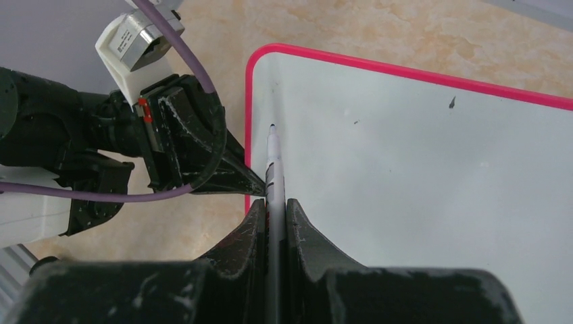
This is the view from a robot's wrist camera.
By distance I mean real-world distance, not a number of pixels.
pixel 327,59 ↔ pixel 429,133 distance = 8.3 cm.
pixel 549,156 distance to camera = 17.7 cm.
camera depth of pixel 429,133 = 19.2 cm.
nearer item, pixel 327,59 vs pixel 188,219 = Pixel 327,59.
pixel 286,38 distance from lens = 47.5 cm.
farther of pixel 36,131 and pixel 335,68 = Pixel 36,131.
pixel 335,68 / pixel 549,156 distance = 14.2 cm.
